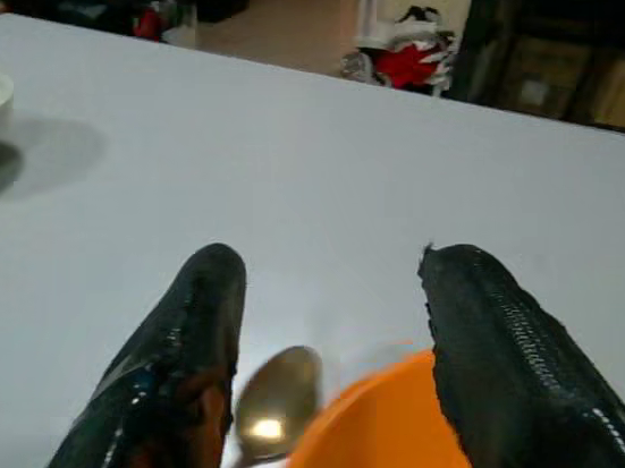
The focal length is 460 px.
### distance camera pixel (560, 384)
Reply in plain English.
From the lens, pixel (560, 384) is about 2.4 inches away.

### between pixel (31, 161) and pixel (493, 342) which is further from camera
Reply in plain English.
Between pixel (31, 161) and pixel (493, 342), the greater distance from the camera belongs to pixel (31, 161).

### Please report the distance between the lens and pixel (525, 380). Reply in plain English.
The depth at pixel (525, 380) is 2.4 inches.

